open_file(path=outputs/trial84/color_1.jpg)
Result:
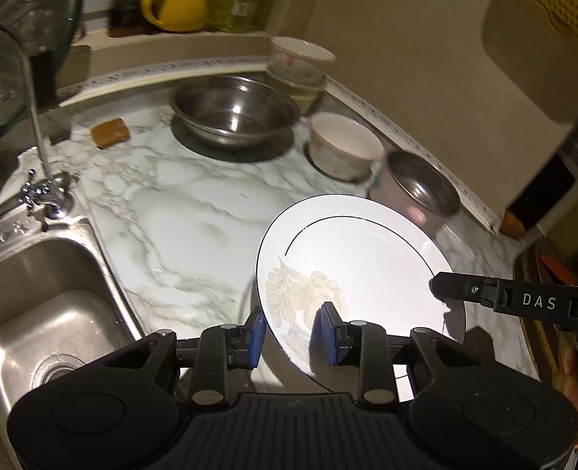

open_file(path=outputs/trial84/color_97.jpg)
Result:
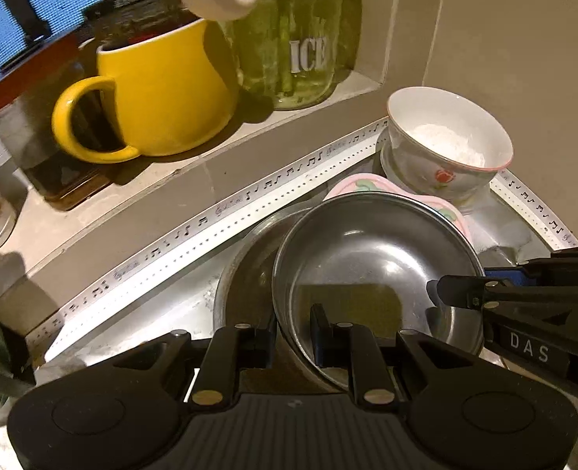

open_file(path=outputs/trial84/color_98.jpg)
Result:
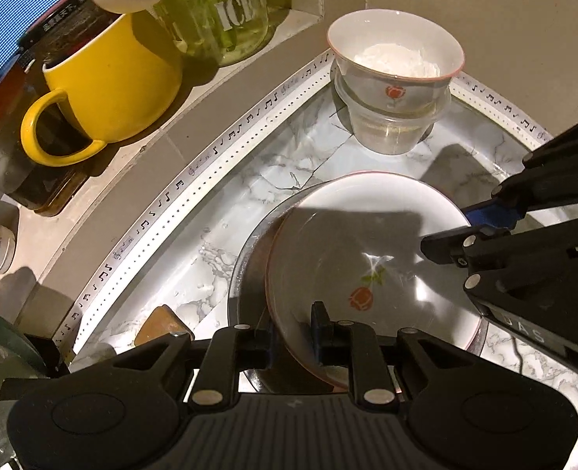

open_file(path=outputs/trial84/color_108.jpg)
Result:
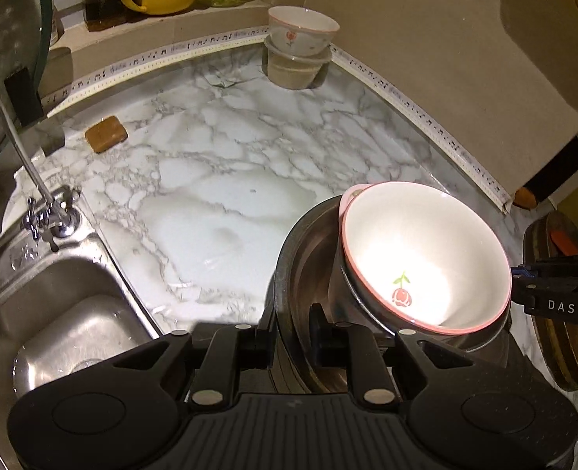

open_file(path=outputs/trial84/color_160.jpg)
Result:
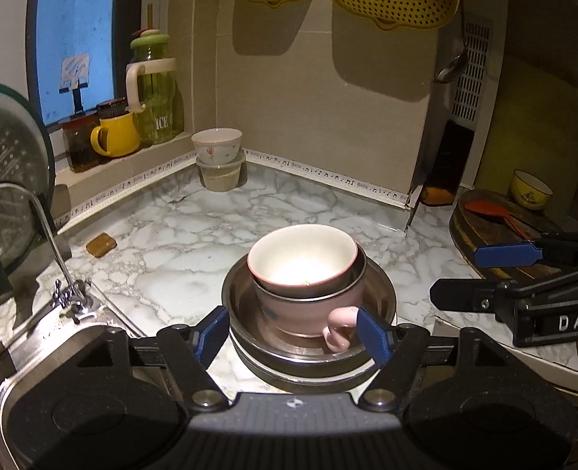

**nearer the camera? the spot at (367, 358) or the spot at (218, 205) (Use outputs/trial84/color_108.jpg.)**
spot at (367, 358)

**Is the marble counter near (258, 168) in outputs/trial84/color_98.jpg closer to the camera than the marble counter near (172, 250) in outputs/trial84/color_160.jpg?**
Yes

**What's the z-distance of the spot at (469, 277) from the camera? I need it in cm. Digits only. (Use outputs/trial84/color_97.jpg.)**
13.5

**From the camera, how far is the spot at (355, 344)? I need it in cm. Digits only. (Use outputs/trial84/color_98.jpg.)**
8.7

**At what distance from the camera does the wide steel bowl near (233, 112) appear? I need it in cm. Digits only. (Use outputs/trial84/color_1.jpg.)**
44.1

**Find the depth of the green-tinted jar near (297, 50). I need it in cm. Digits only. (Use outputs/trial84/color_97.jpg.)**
16.3

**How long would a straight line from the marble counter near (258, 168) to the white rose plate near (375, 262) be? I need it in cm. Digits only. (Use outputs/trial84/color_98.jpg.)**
15.8

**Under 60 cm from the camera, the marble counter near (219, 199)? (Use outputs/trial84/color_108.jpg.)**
Yes

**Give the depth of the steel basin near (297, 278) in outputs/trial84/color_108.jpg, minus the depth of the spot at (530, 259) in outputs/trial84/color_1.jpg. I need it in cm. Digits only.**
-24.3

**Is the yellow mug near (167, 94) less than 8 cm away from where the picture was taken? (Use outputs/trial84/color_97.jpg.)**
No

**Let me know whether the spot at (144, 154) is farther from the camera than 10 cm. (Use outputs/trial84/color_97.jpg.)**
Yes

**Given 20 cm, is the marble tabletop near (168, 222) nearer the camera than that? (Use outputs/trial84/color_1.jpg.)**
No

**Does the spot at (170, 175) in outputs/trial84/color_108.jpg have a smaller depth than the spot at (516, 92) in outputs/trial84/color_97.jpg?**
No

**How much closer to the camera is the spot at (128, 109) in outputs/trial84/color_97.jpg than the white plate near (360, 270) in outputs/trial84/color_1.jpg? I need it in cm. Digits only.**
5.7

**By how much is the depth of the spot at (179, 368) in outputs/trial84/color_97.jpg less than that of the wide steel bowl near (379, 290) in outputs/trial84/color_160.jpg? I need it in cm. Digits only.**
25.0

